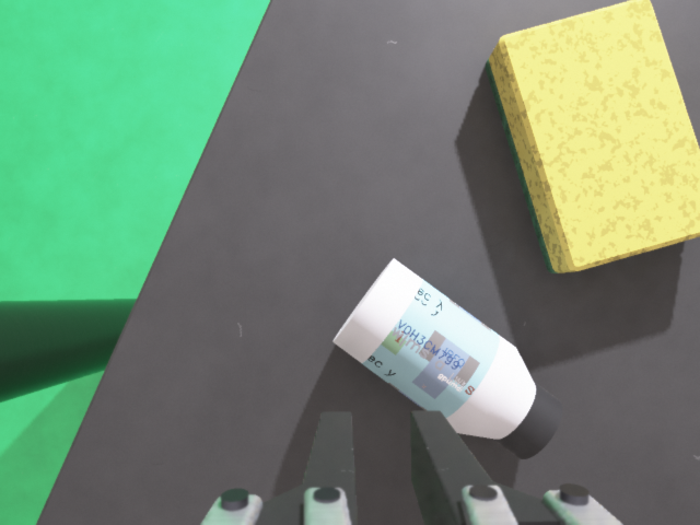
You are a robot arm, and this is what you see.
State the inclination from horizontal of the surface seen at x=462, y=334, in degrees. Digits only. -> 33
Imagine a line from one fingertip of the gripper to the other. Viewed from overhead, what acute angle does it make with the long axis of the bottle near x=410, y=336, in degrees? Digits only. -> 37
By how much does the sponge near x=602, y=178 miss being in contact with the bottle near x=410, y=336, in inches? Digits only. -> 1.6
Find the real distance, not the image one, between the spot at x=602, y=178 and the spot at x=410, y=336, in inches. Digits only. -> 4.3
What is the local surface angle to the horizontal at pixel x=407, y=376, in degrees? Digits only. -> 41
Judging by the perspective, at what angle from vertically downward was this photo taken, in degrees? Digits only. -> 4
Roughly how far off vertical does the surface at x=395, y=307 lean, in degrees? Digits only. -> 77
